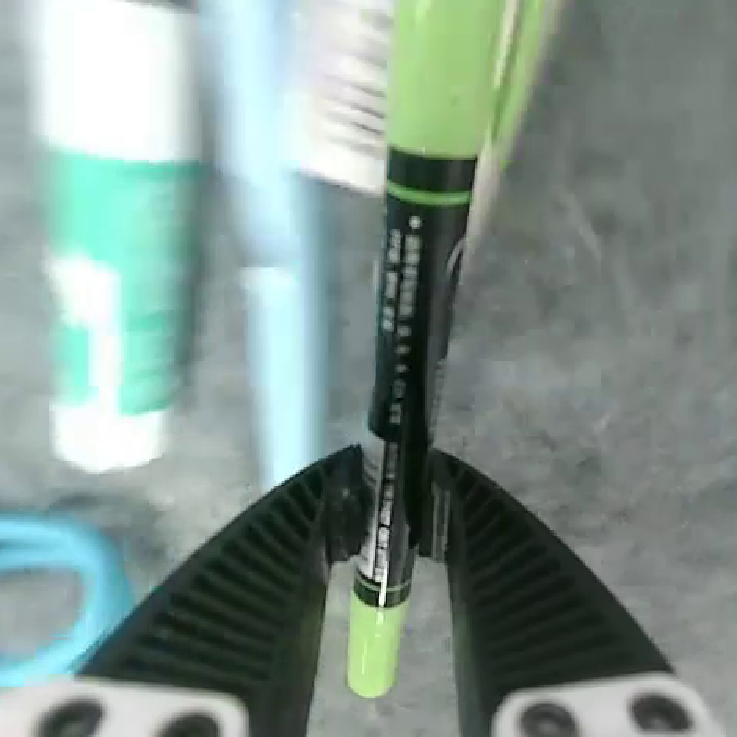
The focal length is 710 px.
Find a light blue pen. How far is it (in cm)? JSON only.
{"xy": [245, 16], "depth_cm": 11.2}
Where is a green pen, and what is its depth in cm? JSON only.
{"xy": [447, 24], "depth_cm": 8.2}
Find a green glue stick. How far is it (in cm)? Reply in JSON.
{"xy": [108, 50], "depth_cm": 10.6}
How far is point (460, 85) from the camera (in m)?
0.086
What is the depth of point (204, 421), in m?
0.151
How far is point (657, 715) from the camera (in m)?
0.073
